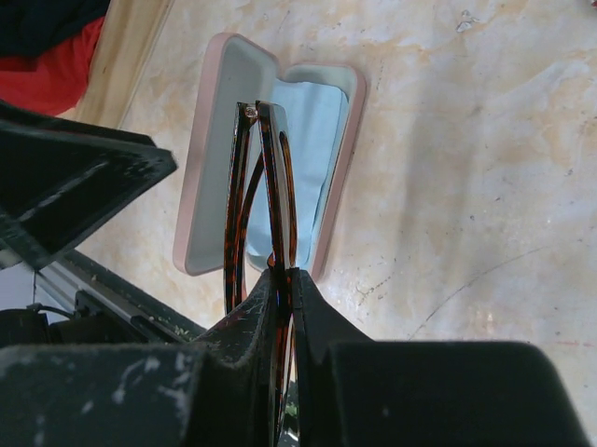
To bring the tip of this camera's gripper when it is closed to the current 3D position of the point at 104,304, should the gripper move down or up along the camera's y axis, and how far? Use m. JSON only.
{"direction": "down", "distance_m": 0.087}

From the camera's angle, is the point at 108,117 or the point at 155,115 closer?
the point at 155,115

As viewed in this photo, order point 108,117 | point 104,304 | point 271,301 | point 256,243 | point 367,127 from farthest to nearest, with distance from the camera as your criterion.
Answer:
point 104,304 → point 108,117 → point 256,243 → point 367,127 → point 271,301

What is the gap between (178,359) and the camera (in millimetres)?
33

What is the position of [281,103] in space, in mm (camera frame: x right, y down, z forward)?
(-13, -96, 286)

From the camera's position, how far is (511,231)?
0.196 meters

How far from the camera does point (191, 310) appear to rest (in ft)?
1.249

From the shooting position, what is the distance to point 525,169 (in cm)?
19.1

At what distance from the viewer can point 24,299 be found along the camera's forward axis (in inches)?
26.84

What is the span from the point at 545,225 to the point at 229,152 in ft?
0.633

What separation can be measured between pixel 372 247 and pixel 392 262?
17 millimetres

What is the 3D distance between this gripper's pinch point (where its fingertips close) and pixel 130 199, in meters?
0.103

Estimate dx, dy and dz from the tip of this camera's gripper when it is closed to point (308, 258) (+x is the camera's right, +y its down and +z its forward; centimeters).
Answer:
(1.1, 0.4, 12.9)

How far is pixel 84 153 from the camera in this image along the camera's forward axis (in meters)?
0.174

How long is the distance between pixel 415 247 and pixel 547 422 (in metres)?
0.207

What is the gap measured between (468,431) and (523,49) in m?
0.221

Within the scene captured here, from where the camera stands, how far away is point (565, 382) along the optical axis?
18.3 cm

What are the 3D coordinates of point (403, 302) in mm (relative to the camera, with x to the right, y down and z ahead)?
(68, 49, 236)

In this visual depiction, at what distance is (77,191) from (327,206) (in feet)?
0.510

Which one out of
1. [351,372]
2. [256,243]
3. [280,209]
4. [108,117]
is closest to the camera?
[351,372]

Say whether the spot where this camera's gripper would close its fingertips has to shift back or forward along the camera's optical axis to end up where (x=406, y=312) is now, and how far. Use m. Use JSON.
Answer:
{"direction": "forward", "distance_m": 0.085}

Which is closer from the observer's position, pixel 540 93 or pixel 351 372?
pixel 351 372

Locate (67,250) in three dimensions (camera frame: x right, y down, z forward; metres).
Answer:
(-0.115, 0.012, 0.180)

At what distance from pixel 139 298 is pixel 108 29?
0.306 meters

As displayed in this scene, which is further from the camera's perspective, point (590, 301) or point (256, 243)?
point (256, 243)

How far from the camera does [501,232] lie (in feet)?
0.654

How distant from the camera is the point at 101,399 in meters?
0.031
